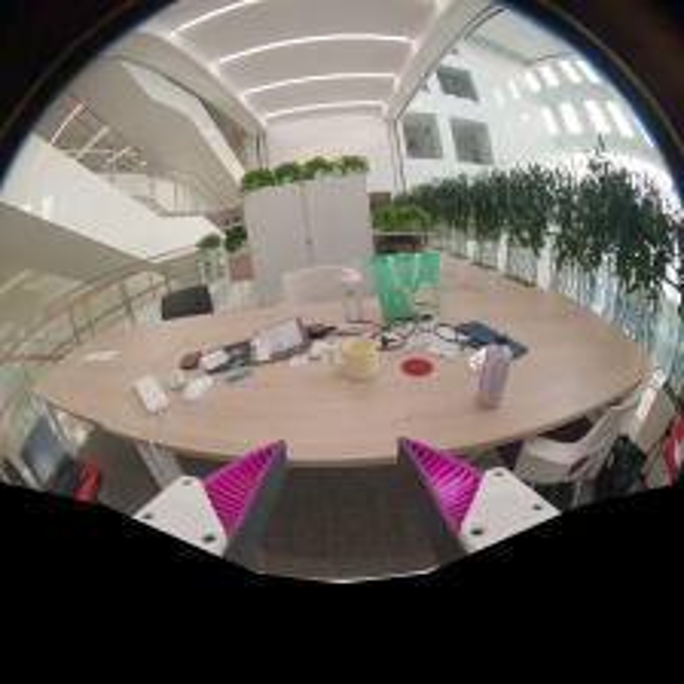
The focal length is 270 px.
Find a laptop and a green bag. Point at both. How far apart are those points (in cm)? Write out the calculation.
Laptop: at (276, 340), depth ≈ 95.4 cm
Green bag: at (407, 285), depth ≈ 98.7 cm
Difference in the image plane ≈ 53.3 cm
Depth difference = 98.7 - 95.4 = 3.3 cm
Total distance = √(difference in the image plane² + depth difference²) = √(53.3² + 3.3²) = 53.4 cm
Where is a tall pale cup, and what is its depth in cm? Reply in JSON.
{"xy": [493, 374], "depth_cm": 49.7}
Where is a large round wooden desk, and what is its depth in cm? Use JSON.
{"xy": [306, 419], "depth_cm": 58.3}
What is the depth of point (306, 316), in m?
1.222
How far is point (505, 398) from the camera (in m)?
0.552
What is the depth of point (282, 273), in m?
3.354
